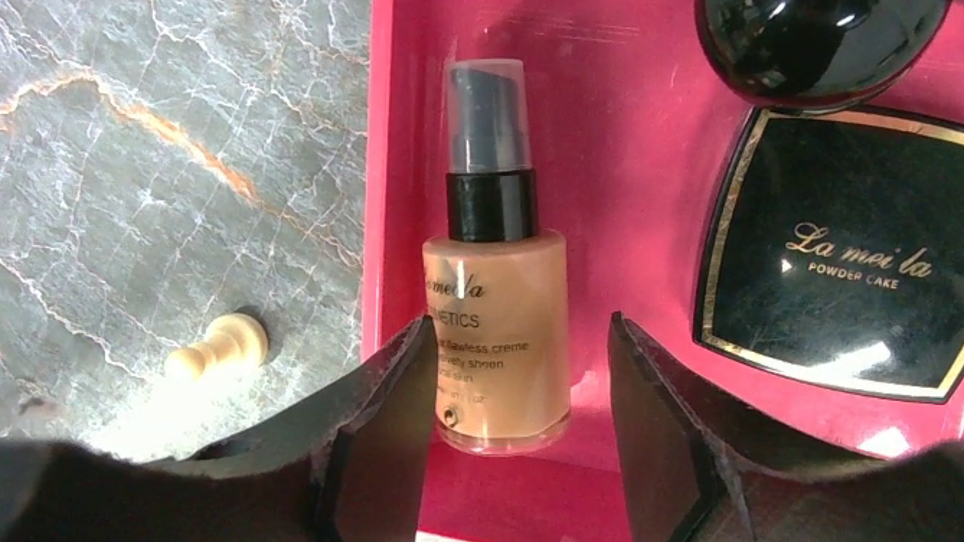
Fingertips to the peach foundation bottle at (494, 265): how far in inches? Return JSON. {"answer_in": 0.8}
